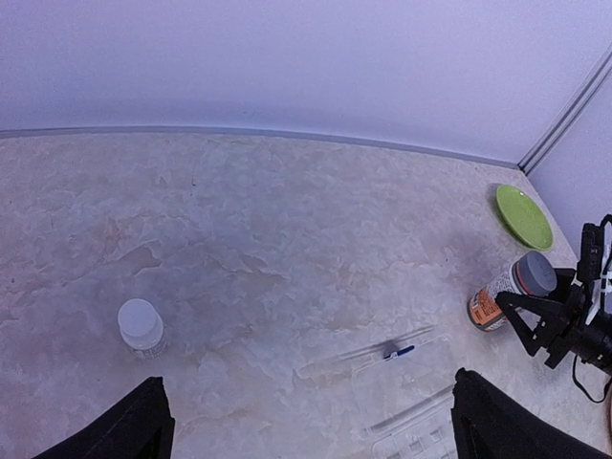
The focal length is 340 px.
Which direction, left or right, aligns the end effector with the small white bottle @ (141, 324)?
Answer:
left
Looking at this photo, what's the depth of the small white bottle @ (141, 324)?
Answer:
~0.21 metres
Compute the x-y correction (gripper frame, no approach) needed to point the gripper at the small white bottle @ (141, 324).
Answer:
left 0.11 metres, down 0.06 metres
